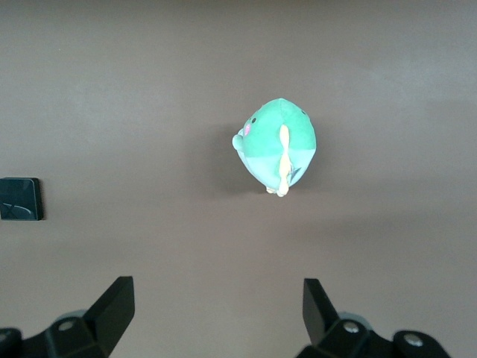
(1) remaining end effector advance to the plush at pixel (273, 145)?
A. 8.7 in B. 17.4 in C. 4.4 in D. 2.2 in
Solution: A. 8.7 in
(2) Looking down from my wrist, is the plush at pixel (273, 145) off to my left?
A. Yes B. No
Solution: B. No
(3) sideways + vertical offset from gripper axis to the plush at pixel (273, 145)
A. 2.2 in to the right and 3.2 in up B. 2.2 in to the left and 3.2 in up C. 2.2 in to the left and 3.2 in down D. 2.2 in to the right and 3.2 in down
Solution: A. 2.2 in to the right and 3.2 in up
